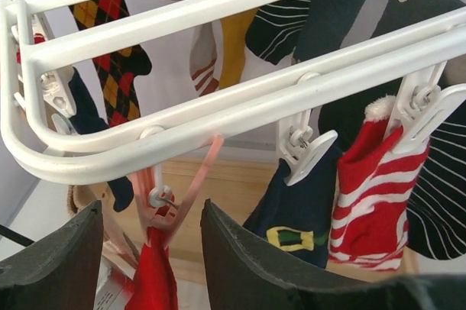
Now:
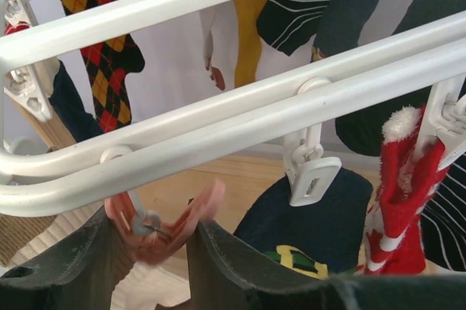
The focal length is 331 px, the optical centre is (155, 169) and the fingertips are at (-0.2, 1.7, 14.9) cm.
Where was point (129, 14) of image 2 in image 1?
[145, 27]
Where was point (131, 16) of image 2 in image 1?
[146, 28]
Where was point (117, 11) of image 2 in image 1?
[134, 23]
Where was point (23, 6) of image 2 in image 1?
[39, 20]
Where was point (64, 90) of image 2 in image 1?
[77, 94]
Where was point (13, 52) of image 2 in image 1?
[50, 56]
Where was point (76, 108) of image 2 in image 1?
[87, 110]
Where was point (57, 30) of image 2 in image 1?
[87, 38]
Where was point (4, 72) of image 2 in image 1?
[41, 73]
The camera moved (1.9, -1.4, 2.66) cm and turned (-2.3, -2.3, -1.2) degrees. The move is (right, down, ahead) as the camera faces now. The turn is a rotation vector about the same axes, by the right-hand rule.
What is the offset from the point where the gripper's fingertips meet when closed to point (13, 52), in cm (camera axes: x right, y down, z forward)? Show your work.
Same point in image 1: (50, 56)
Lens distortion: small
Corrected for the turn = (50, 56) rotated by (2.3, 2.3, 1.2) degrees = (66, 40)
Parallax in x = 66 − 13 = 53 px
Pixels from centre = 66 − 155 = -89 px
Depth = (focal length × move right − pixels from centre × move ahead) ÷ parallax = (331 × 1.9 − (-89) × 2.66) ÷ 53 = (628.9 − (-236.74)) ÷ 53 = 865.64 ÷ 53 = 16.3 cm
Right of the camera = (x − centre x) × depth ÷ focal length = (13 − 155) × 16.3 ÷ 331 = -7.0 cm
Down from the camera = (y − centre y) × depth ÷ focal length = (52 − 169) × 16.3 ÷ 331 = -5.8 cm
From the fingertips = (right, down, depth) − fingertips = (-7.0, -5.8, 16.3) − (-0.2, 1.7, 14.9) = (-6.8, -7.5, 1.4) cm
Between the fingers? no
